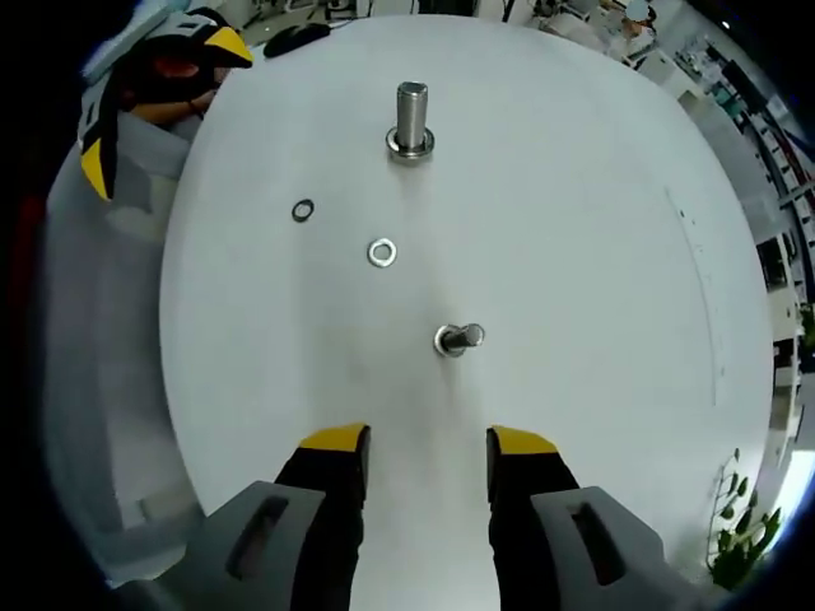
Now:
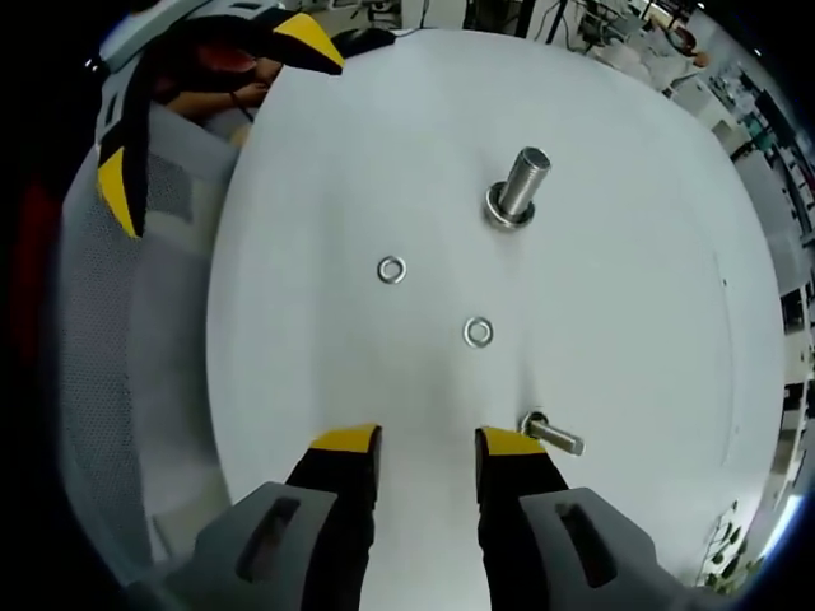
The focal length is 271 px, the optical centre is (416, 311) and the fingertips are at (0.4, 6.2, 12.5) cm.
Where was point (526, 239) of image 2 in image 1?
[432, 174]
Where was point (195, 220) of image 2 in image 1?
[154, 211]
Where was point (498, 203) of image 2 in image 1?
[397, 140]
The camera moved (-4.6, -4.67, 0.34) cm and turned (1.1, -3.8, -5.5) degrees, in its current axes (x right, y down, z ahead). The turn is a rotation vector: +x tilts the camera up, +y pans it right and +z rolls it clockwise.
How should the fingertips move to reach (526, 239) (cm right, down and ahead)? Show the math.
Same point in image 1: (432, 174)
Lens distortion: too large to triangulate
Depth by eye ≈ 18.1 cm
Right of the camera ≈ 8.0 cm
Down from the camera ≈ -5.2 cm
Offset = (right, down, depth) - fingertips = (8.0, -5.2, 18.1) - (0.4, 6.2, 12.5) = (7.6, -11.4, 5.6) cm
Between the fingers? no
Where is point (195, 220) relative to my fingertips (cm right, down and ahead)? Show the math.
Same point in image 1: (154, 211)
Lens distortion: too large to triangulate
Depth by eye ≈ 17.9 cm
Right of the camera ≈ -20.7 cm
Down from the camera ≈ -8.5 cm
Offset = (right, down, depth) - fingertips = (-20.7, -8.5, 17.9) - (0.4, 6.2, 12.5) = (-21.1, -14.7, 5.4) cm
Between the fingers? no
